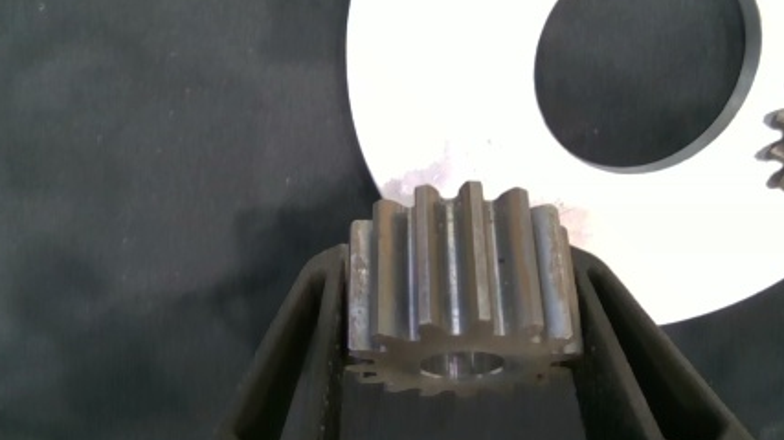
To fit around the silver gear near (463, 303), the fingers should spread 3.8 cm.
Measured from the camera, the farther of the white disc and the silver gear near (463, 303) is the white disc.
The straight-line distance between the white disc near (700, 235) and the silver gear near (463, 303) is 9.1 cm.
